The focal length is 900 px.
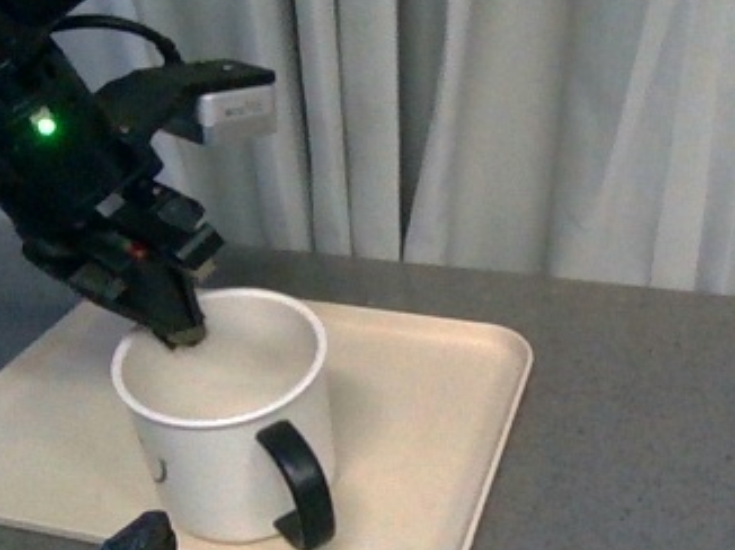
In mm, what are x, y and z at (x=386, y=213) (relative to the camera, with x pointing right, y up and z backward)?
(15, 45, -668)

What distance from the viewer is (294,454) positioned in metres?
0.383

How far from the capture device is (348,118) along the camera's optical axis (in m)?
0.640

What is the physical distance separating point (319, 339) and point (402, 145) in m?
0.261

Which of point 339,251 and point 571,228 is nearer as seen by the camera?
point 571,228

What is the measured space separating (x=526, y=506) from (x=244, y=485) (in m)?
0.139

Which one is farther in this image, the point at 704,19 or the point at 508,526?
the point at 704,19

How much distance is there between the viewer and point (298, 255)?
0.707 metres

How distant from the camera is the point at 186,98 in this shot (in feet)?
1.337

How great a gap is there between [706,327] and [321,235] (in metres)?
0.296

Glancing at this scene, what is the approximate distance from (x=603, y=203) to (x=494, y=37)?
129 millimetres

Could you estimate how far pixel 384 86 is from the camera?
61.4 centimetres

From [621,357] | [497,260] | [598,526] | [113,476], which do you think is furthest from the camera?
[497,260]

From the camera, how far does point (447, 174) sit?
63.8 centimetres

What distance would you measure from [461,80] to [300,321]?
9.23 inches

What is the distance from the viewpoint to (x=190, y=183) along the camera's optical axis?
721 mm

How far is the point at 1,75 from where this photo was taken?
35.1cm

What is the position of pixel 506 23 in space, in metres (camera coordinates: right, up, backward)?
(0.089, 0.160, -0.581)

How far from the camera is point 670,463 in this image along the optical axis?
0.455 meters

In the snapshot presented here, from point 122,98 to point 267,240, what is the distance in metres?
0.326

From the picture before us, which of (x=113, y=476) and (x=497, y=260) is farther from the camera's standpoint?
(x=497, y=260)

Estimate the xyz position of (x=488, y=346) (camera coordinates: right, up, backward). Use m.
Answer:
(0.077, -0.045, -0.564)

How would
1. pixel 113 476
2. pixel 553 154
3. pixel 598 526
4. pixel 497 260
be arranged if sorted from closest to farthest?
1. pixel 598 526
2. pixel 113 476
3. pixel 553 154
4. pixel 497 260
